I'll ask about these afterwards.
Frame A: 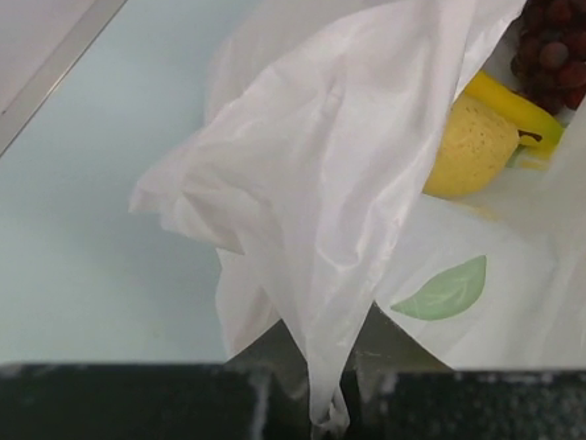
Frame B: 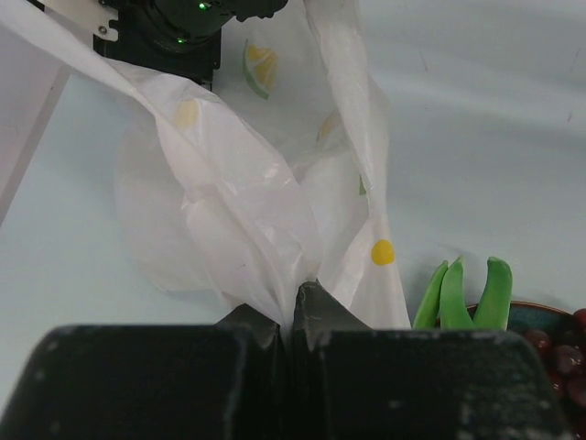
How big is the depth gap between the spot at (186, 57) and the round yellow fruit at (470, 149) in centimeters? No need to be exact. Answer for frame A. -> around 10 centimeters
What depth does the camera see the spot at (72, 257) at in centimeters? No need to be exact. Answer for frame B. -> around 39 centimeters
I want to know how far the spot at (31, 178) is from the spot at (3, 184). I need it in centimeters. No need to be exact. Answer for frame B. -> around 4 centimeters
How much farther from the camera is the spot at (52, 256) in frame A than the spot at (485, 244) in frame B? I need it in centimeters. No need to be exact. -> 7 centimeters
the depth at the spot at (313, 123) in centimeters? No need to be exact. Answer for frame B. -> around 36 centimeters
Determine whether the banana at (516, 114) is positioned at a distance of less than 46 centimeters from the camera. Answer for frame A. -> yes
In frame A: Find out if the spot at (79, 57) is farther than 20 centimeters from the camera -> yes
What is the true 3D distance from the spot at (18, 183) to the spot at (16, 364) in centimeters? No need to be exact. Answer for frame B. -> around 21 centimeters
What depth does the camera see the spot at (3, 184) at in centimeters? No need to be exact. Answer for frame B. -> around 43 centimeters
